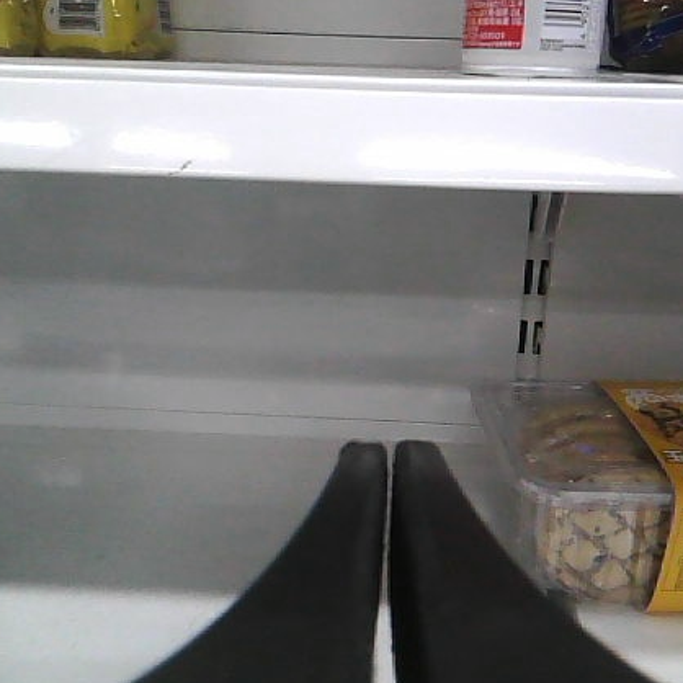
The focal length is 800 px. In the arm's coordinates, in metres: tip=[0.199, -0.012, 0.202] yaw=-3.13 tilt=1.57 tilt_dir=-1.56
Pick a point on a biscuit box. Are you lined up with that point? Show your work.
Biscuit box: at (664, 491)
Spot straight below the gripper: below the picture
Error right in the picture ≈ 0.149 m
Error up in the picture ≈ 0.243 m
Picture right, in the arm's axes = (cos(yaw), sin(yaw)) = (cos(-3.13), sin(-3.13)) = (-1.000, -0.012)
Picture up, in the arm's axes = (-sin(yaw), cos(yaw)) = (0.012, -1.000)
Move = error right × picture right + error up × picture up = 0.149 × (-1.000, -0.012) + 0.243 × (0.012, -1.000) = (-0.146, -0.245) m
New position = tip + move = (0.199, -0.012) + (-0.146, -0.245) = (0.053, -0.257) m
Distance to move = √((-0.146)² + (-0.245)²) = 0.285 m
Lined up (within 0.02 m)? 0.285 ≥ 0.02, so no
